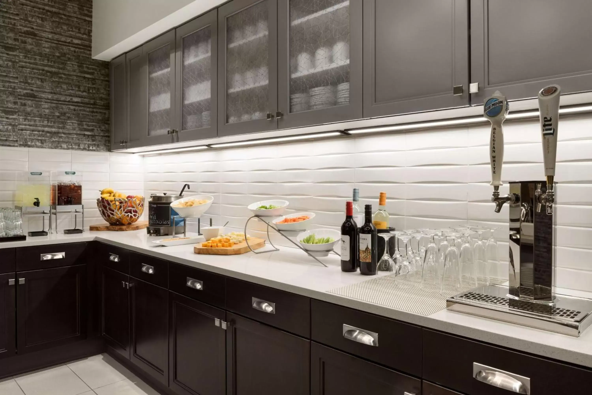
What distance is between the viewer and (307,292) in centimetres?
157

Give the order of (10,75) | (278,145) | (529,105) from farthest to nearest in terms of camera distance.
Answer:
(10,75) → (278,145) → (529,105)

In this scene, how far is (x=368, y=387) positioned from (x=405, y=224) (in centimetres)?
92

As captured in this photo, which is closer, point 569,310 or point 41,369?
point 569,310

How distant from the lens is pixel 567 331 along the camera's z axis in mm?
1051

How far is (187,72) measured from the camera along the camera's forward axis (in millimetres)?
2857

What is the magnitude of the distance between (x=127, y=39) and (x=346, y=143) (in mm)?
2083

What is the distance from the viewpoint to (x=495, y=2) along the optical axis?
1419 mm

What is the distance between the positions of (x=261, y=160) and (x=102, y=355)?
199cm

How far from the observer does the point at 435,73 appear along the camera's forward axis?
157 centimetres

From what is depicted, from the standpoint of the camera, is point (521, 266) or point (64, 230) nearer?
point (521, 266)

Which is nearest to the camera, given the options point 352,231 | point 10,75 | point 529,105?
point 529,105

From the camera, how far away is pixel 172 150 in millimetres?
3527

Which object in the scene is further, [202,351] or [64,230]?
[64,230]

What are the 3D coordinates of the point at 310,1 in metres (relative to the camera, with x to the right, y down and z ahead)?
(0.07, -0.98, 2.04)

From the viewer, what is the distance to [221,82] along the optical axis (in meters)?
2.56

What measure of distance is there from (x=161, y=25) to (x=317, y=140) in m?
1.47

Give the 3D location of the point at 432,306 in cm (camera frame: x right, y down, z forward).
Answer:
(44, 35, 132)

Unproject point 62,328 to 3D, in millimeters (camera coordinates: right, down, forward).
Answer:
(-1710, 963, 3004)

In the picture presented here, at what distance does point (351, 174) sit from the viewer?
232cm

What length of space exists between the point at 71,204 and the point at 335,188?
2.31m

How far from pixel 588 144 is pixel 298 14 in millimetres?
1434

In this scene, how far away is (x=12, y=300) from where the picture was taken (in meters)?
2.79
